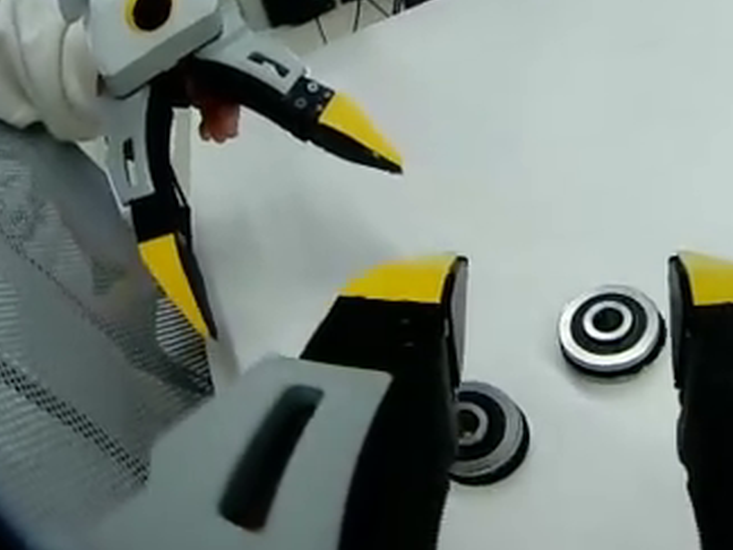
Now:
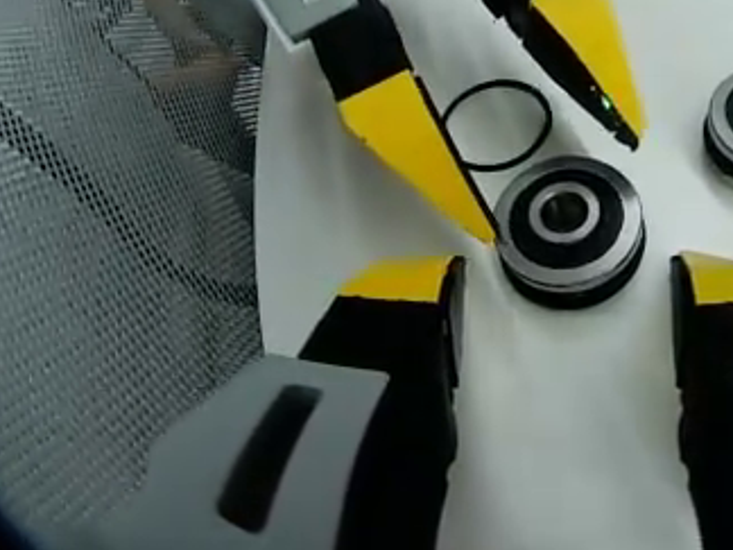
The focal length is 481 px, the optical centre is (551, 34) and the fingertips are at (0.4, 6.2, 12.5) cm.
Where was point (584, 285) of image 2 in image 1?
[488, 469]
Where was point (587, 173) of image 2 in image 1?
[475, 393]
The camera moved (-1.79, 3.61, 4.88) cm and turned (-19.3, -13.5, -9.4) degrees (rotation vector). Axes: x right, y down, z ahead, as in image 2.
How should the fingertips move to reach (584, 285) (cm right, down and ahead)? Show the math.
Same point in image 1: (488, 469)
Lens distortion: too large to triangulate
Estimated depth: about 10.9 cm
Right of the camera: about 0.8 cm
Down from the camera: about 6.3 cm
Offset = (right, down, depth) - fingertips = (0.8, 6.3, 10.9) - (0.4, 6.2, 12.5) = (0.4, 0.1, -1.6) cm
Between the fingers? yes
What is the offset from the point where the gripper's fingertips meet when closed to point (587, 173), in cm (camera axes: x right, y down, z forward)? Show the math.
Same point in image 1: (475, 393)
Lens distortion: too large to triangulate
Estimated depth: about 13.2 cm
Right of the camera = (x - centre x) * depth / focal length = (587 - 551) * 13.2 / 481 = 1.0 cm
Down from the camera = (y - centre y) * depth / focal length = (173 - 34) * 13.2 / 481 = 3.8 cm
Offset = (right, down, depth) - fingertips = (1.0, 3.8, 13.2) - (0.4, 6.2, 12.5) = (0.6, -2.4, 0.7) cm
Between the fingers? no
